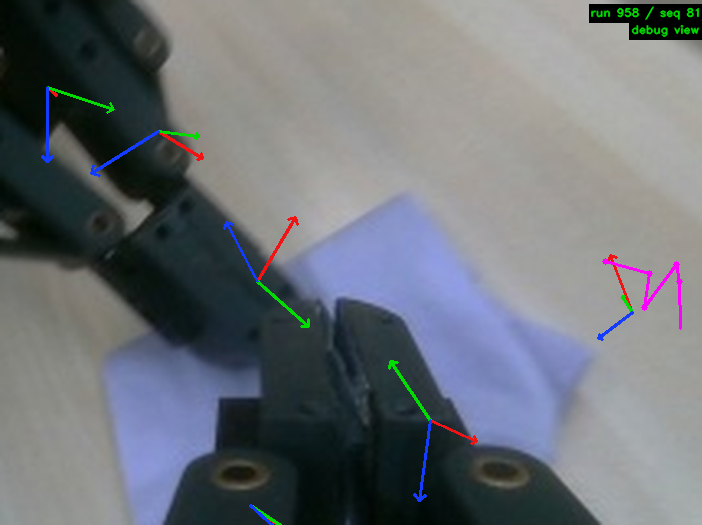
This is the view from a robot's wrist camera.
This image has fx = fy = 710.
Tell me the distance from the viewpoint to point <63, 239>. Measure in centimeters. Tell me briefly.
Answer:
Around 12.3 centimetres.
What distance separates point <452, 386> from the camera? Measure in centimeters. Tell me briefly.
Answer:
About 16.1 centimetres from the camera.
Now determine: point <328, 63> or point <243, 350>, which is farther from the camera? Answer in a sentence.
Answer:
Point <328, 63> is further.
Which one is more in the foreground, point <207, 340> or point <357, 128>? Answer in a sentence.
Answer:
Point <207, 340> is closest.
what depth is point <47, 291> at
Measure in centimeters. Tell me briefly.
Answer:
Approximately 18.6 centimetres.
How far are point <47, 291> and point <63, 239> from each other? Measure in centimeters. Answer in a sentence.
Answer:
They're about 7.2 centimetres apart.
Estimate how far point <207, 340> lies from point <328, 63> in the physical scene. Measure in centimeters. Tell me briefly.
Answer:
Somewhere around 11.5 centimetres.
